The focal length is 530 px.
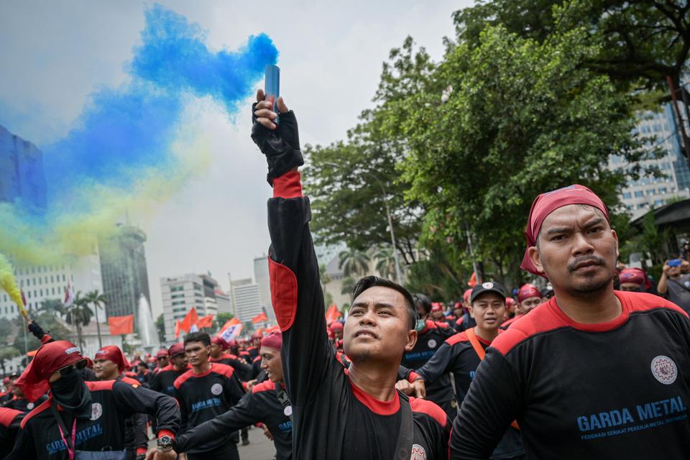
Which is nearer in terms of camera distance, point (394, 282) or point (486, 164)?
point (394, 282)

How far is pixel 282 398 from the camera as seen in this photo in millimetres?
4324

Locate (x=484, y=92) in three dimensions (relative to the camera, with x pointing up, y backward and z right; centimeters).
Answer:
(361, -1385, 365)

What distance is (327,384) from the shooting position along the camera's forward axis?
2145mm

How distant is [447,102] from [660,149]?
263 inches

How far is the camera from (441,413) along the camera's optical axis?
2682mm

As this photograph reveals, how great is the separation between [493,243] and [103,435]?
12.9 meters

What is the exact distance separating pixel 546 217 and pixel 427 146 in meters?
13.0

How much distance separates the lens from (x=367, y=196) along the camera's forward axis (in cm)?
2505

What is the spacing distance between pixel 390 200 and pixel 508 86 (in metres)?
12.0

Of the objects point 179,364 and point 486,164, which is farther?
point 486,164

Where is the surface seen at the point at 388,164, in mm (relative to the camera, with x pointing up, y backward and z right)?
(3037, -24359, 2008)

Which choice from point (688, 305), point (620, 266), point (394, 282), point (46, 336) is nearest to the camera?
point (394, 282)

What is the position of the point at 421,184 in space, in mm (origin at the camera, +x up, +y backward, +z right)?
(1436, -16594, 2408)

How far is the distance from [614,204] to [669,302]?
52.6 ft

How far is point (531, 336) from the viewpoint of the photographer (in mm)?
2086

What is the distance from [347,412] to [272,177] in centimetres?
100

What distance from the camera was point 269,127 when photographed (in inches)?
77.7

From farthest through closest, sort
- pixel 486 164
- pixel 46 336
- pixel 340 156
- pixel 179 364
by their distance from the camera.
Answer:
pixel 340 156
pixel 486 164
pixel 179 364
pixel 46 336

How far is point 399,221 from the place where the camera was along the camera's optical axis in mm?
27453

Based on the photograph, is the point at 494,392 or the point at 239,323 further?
the point at 239,323

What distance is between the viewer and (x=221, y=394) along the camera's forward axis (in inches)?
255

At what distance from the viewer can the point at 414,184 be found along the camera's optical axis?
655 inches
